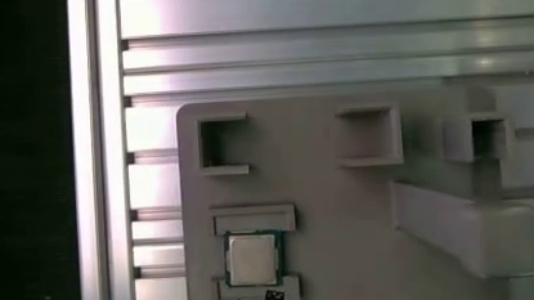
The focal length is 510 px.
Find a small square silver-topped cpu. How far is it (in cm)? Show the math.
Location: (252, 255)
Edge pixels: (227, 259), (279, 259)
Span in pixels = 279 - 227 = 52 px
Actual span ≈ 3.4 cm
Distance = focal length * actual span / span in pixels = 510 * 3.4 / 52 = 33.3 cm
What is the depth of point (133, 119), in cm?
35.8
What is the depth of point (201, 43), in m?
0.359
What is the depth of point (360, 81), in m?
0.355
